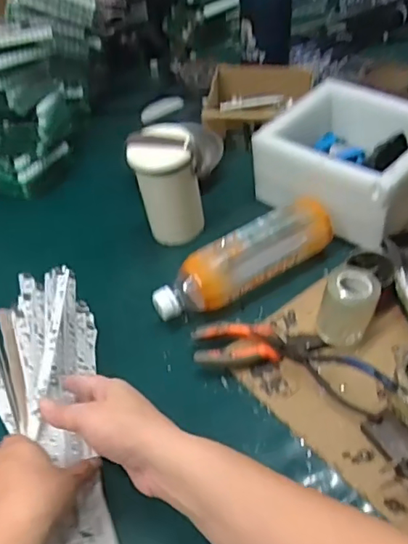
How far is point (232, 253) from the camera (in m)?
0.588
